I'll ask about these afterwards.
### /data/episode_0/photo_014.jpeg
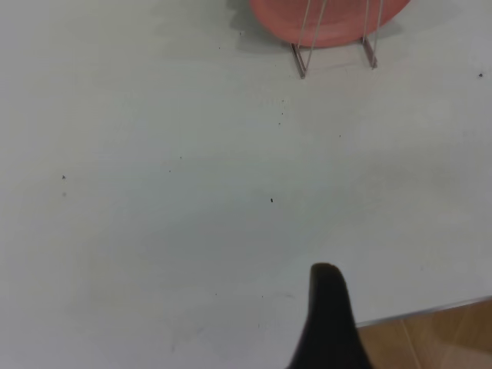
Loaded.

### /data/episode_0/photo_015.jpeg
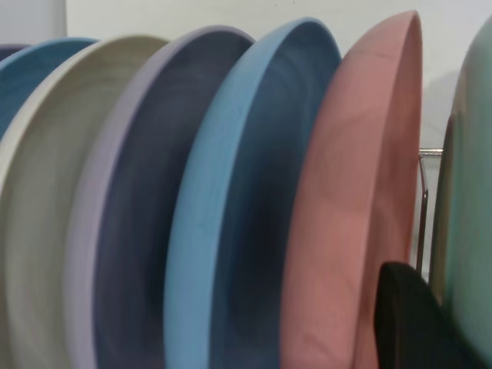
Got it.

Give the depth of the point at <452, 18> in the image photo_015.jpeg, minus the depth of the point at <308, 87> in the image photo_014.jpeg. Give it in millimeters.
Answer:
-232 mm
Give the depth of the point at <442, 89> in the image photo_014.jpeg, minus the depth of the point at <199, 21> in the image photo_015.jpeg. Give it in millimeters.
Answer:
158 mm
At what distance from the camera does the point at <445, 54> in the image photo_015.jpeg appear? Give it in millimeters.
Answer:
273 mm
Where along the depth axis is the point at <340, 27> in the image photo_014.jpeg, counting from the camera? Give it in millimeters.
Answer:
504 mm
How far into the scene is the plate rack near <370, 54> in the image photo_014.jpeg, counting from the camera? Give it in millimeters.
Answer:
519 mm
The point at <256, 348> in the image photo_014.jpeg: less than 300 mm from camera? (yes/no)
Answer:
no
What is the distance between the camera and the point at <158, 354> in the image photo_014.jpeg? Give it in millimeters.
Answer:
368 mm
